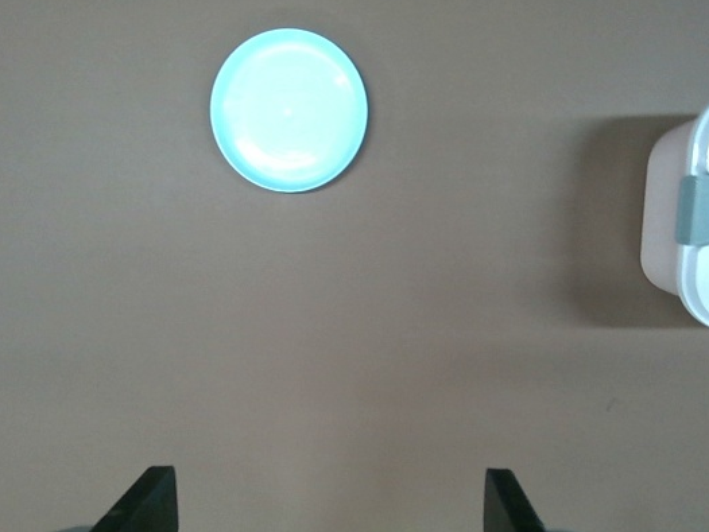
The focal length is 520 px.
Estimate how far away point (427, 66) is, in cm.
61.7
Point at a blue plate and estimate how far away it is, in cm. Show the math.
Pixel: (287, 93)
Edges: (289, 28), (289, 191)
Size in the image = 191 - 28 = 163 px
Actual size ≈ 18.5 cm
Distance = focal length · actual size / size in the image = 520 · 18.5 / 163 = 59.0 cm
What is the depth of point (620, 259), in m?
0.648
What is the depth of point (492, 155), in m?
0.632
